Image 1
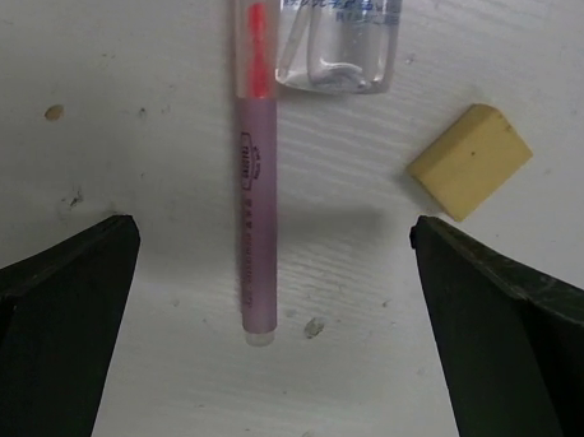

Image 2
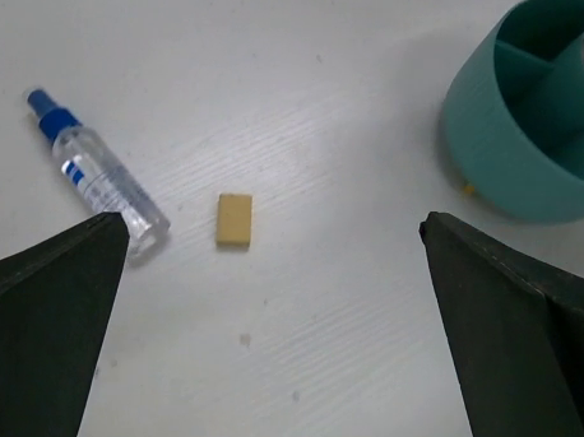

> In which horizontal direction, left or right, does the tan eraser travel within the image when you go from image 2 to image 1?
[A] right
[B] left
A
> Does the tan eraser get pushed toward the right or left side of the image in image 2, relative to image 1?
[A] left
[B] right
A
